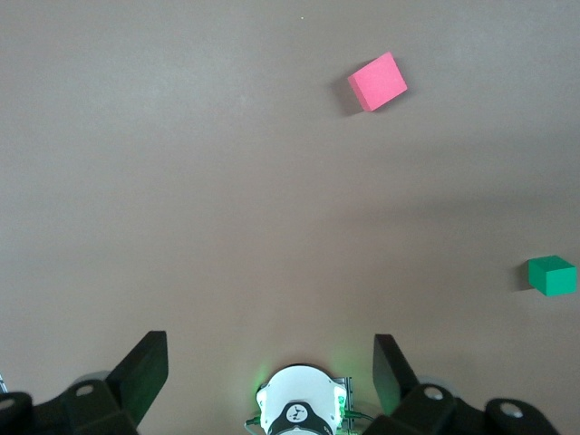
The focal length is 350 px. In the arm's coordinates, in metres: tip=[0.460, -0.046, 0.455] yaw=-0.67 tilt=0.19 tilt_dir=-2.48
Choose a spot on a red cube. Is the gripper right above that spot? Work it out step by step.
Red cube: at (378, 81)
Going straight down, the gripper lands at: (297, 185)
Gap right in the image ≈ 0.121 m
Gap up in the image ≈ 0.162 m
Image right, in the arm's axes = (cos(yaw), sin(yaw)) = (cos(-0.67), sin(-0.67)) = (0.784, -0.621)
Image up, in the arm's axes = (-sin(yaw), cos(yaw)) = (0.621, 0.784)
Move = gap right × image right + gap up × image up = 0.121 × (0.784, -0.621) + 0.162 × (0.621, 0.784) = (0.195, 0.052) m
New position = tip + move = (0.460, -0.046) + (0.195, 0.052) = (0.655, 0.006) m
Length of the move = √(0.195² + 0.052²) = 0.202 m
Lined up (within 0.02 m)? 0.202 ≥ 0.02, so no
